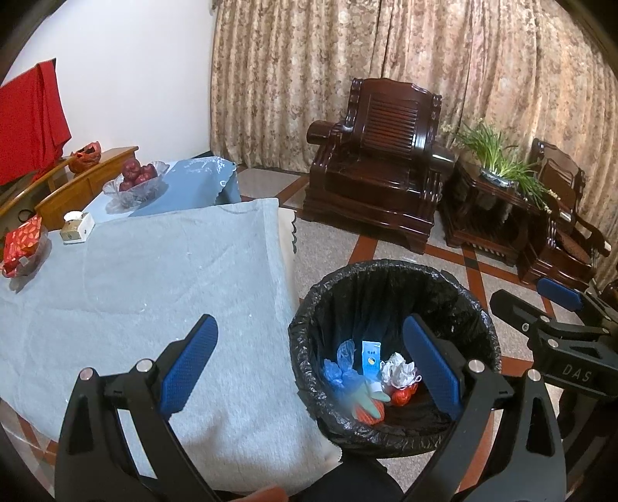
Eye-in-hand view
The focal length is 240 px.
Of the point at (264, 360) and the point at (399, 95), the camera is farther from the point at (399, 95).
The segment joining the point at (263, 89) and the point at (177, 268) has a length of 215.4 cm.
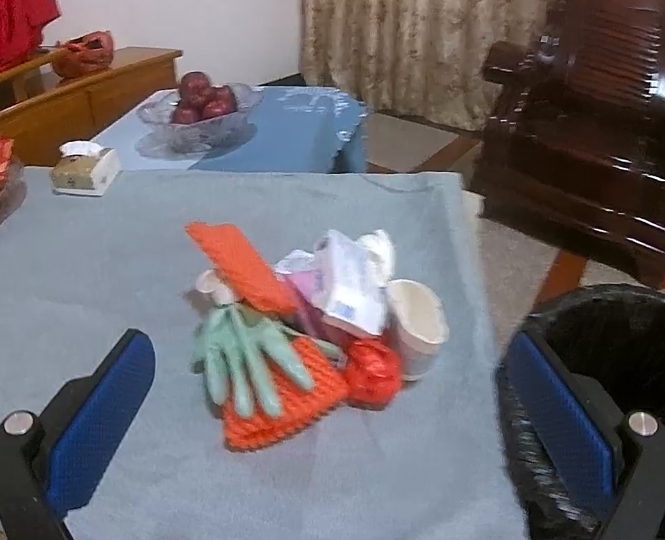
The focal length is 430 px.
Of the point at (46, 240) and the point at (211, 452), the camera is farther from the point at (46, 240).
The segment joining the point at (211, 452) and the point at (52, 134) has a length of 133.1 cm.
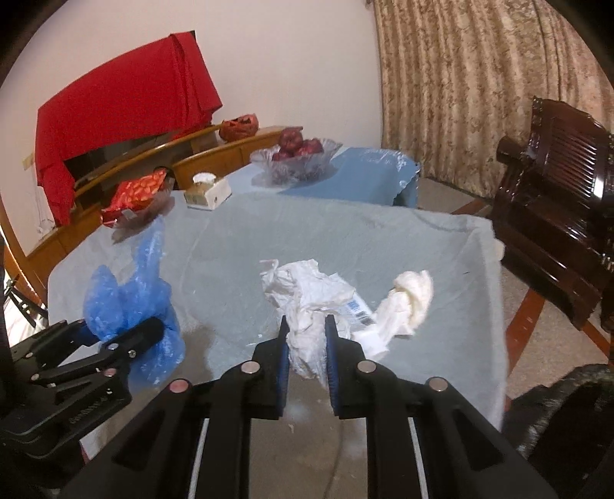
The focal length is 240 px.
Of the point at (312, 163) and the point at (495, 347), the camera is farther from the point at (312, 163).
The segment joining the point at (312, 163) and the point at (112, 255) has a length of 59.3 cm.
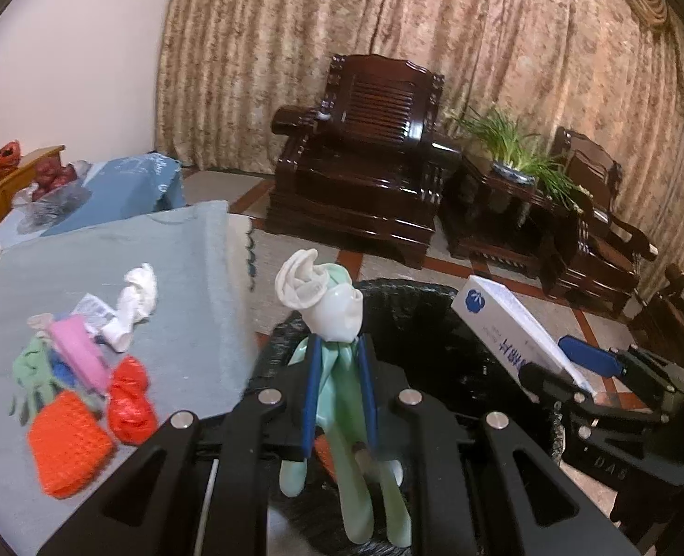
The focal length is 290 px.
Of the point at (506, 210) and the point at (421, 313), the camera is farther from the point at (506, 210).
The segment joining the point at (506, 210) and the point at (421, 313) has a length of 196.6 cm.
